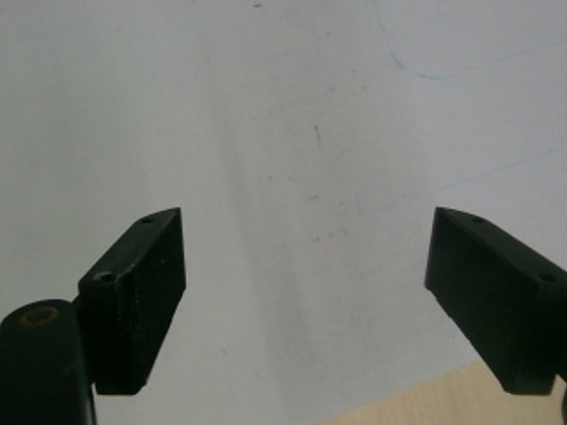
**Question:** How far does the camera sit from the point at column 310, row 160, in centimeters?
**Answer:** approximately 25.0 cm

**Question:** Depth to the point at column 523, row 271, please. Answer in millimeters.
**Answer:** approximately 72 mm

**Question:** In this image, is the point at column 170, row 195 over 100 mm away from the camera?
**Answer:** yep

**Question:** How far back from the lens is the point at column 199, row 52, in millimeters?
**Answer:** approximately 236 mm

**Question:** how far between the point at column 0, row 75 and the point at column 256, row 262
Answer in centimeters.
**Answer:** approximately 18.8 cm

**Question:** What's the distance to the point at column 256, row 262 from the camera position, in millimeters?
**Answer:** approximately 247 mm

